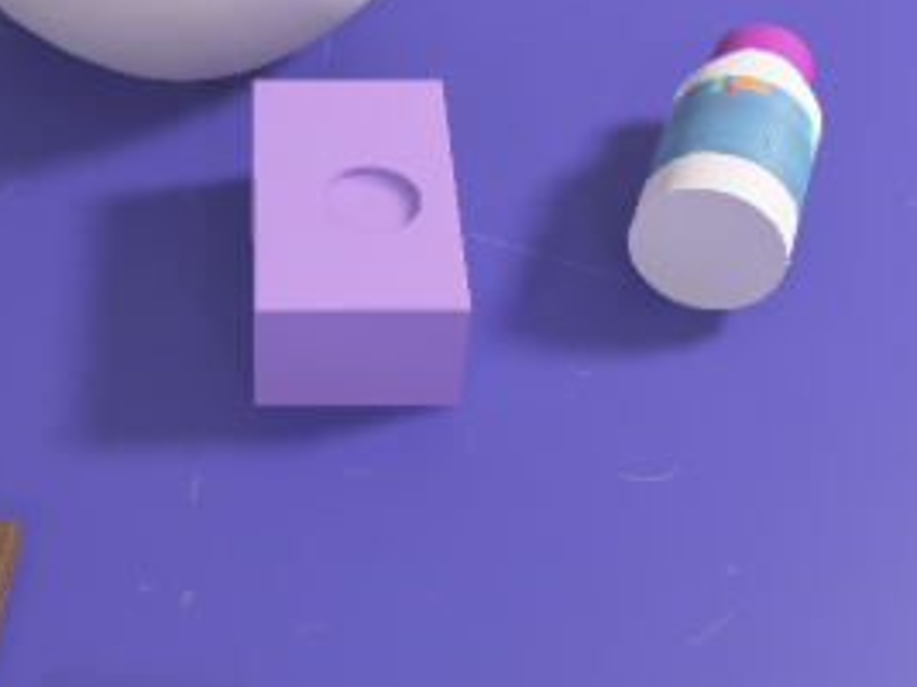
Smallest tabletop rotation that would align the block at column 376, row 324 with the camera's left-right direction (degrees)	85 deg
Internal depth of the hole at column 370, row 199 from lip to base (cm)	0.3 centimeters
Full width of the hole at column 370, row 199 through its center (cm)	2.7 centimeters
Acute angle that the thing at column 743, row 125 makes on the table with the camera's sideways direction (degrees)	74 deg
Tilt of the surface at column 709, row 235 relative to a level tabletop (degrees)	90 deg
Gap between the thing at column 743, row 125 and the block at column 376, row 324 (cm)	4.8 centimeters
